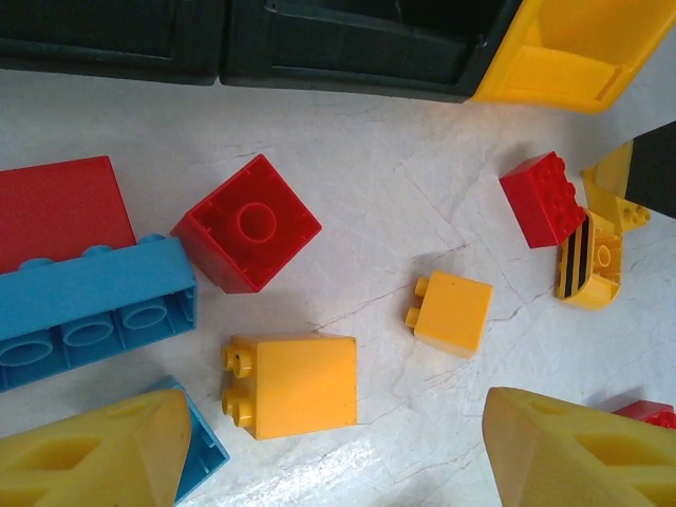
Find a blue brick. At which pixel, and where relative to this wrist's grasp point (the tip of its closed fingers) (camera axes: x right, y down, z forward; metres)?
(94, 306), offset (-0.066, -0.021, 0.020)

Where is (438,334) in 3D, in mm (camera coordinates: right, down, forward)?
(49, 36, 188)

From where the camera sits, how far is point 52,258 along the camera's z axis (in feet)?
0.411

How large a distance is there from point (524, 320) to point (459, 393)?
6.5 cm

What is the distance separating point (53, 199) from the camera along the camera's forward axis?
0.127 meters

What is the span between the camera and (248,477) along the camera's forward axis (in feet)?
0.530

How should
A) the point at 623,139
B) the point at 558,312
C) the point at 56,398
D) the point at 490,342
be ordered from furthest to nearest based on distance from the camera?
the point at 623,139 > the point at 558,312 > the point at 490,342 > the point at 56,398

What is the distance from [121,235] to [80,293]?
0.090ft

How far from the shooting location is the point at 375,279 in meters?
0.198

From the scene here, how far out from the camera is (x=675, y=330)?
329 millimetres

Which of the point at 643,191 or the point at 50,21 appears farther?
the point at 643,191

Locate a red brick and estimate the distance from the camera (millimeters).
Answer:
(246, 223), 132 millimeters

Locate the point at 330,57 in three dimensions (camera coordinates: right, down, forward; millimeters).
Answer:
(-1, -75, 157)

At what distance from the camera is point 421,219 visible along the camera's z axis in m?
0.216

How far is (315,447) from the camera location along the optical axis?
0.576ft

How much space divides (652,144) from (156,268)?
10.50 inches

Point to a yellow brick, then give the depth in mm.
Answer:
[289,385], 140 mm

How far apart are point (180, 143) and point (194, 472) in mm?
119

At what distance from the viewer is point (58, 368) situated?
5.01 inches

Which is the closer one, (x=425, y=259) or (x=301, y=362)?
(x=301, y=362)
